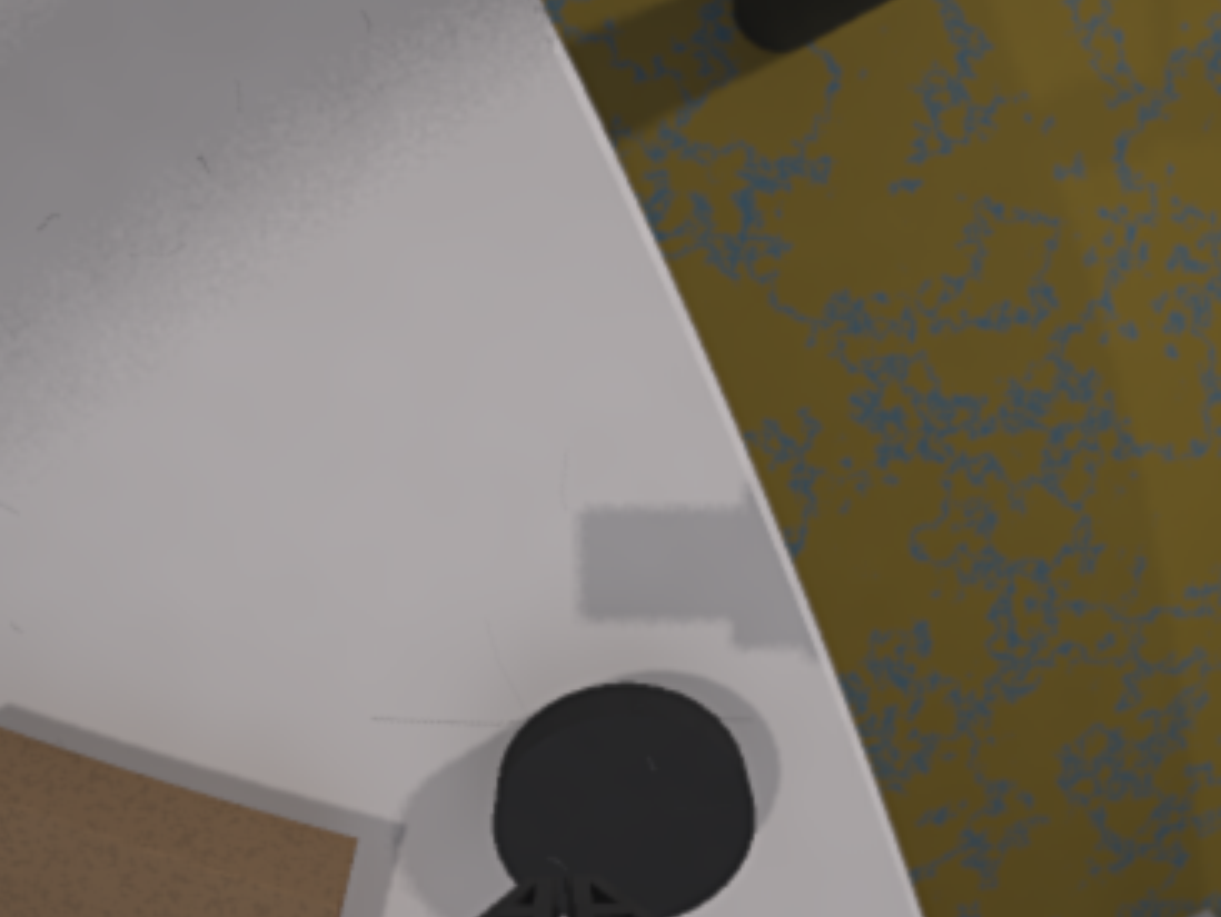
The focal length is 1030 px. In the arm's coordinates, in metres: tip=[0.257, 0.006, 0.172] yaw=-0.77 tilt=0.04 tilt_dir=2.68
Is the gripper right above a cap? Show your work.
Cap: pixel (625, 798)
Where the gripper would land: (569, 675)
Gap right in the picture ≈ 0.012 m
Gap up in the picture ≈ -0.022 m
Picture right, in the arm's axes = (cos(yaw), sin(yaw)) = (cos(-0.77), sin(-0.77)) = (0.718, -0.696)
Picture up, in the arm's axes = (-sin(yaw), cos(yaw)) = (0.696, 0.718)
Move = gap right * picture right + gap up * picture up = 0.012 * (0.718, -0.696) + (-0.022) * (0.696, 0.718) = (-0.007, -0.024) m
Goal = tip + move = (0.257, 0.006) + (-0.007, -0.024) = (0.250, -0.018) m
Length of the move = sqrt((-0.007)^2 + (-0.024)^2) = 0.025 m
Lined up (within 0.02 m)? 0.025 >= 0.02, so no
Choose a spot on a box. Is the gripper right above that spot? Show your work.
Box: pixel (138, 878)
Where the gripper would land: (569, 675)
Gap right in the picture ≈ -0.097 m
Gap up in the picture ≈ -0.039 m
Picture right, in the arm's axes = (cos(yaw), sin(yaw)) = (cos(-0.77), sin(-0.77)) = (0.718, -0.696)
Picture up, in the arm's axes = (-sin(yaw), cos(yaw)) = (0.696, 0.718)
Move = gap right * picture right + gap up * picture up = -0.097 * (0.718, -0.696) + (-0.039) * (0.696, 0.718) = (-0.097, 0.040) m
Goal = tip + move = (0.257, 0.006) + (-0.097, 0.040) = (0.160, 0.046) m
Length of the move = sqrt((-0.097)^2 + 0.040^2) = 0.105 m
Lined up (within 0.02 m)? 0.105 >= 0.02, so no
